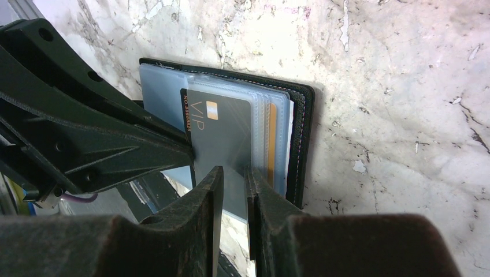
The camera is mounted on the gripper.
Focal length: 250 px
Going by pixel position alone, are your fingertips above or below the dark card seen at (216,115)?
below
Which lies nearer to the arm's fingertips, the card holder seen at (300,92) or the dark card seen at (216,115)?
dark card
